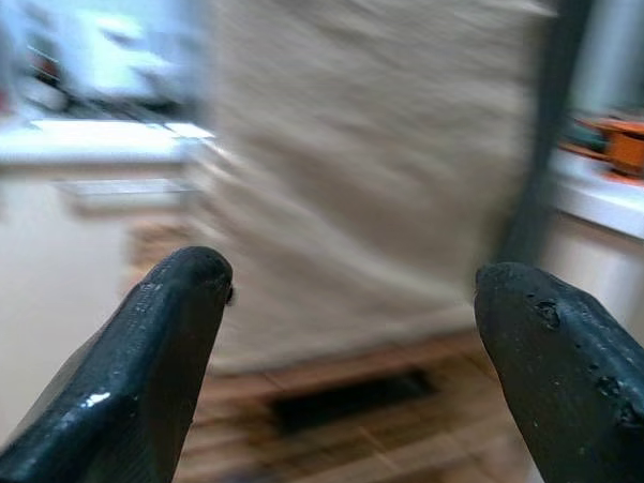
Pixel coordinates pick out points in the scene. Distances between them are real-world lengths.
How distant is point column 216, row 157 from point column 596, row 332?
about 12.5 inches
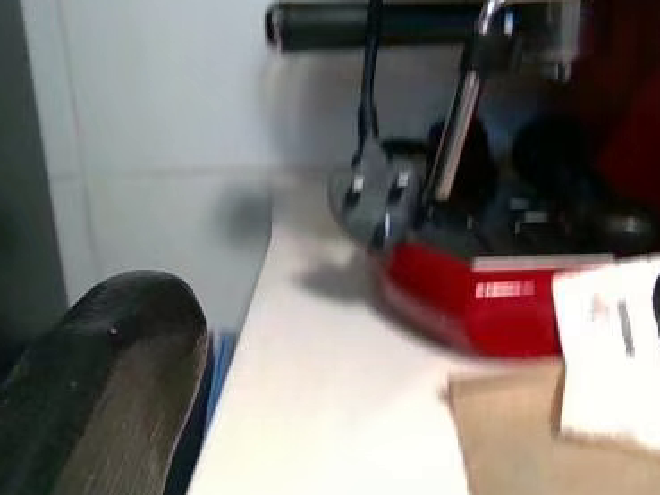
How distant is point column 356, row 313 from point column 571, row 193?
about 5.2 inches
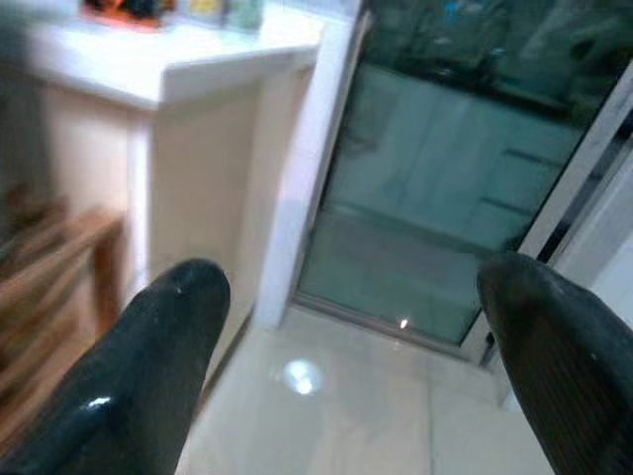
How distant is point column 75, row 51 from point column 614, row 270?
about 42.8 inches
